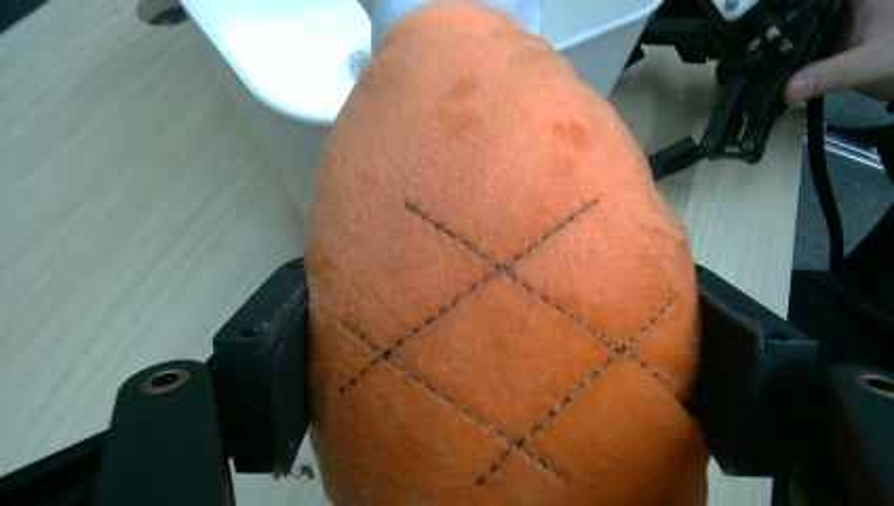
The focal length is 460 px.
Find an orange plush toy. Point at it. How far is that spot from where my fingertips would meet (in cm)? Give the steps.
Where the fingertips would meet: at (486, 283), depth ≈ 11.4 cm
Orange plush toy: at (500, 273), depth ≈ 6.4 cm
Ahead = object depth - fingertip depth = 6.4 - 11.4 = -5.0 cm
Right of the fingertips ≈ -0.2 cm
Down from the fingertips ≈ -0.5 cm
Straight-line distance = sqrt(ahead^2 + right^2 + down^2) = sqrt((-5.0)^2 + (-0.2)^2 + (-0.5)^2) = 5.0 cm
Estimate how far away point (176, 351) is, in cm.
25.4
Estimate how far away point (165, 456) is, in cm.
5.1
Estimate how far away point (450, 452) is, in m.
0.06
